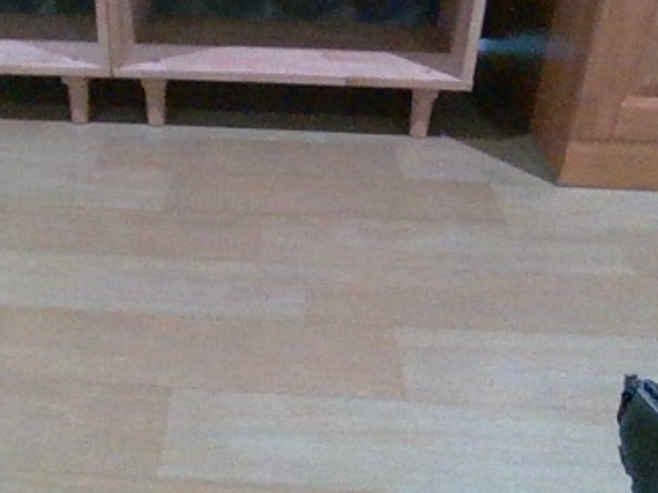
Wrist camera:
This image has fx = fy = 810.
Q1. Find a shelf. Give the pixel, then the depth in cm.
A1. 106,58, 131.2 centimetres

